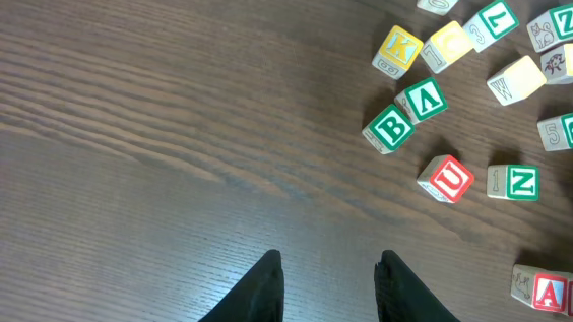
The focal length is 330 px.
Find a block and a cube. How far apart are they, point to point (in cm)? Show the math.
Block: pixel (400, 49), depth: about 28.1 cm
Cube: pixel (493, 23), depth: about 29.0 cm
Gap across the image: about 8.8 cm
Depth gap = 29.0 - 28.1 = 0.9 cm
Distance = sqrt(gap across the image^2 + depth gap^2) = sqrt(8.8^2 + 0.9^2) = 8.8 cm
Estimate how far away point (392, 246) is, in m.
0.30
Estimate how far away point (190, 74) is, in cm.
29.5
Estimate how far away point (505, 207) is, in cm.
31.0
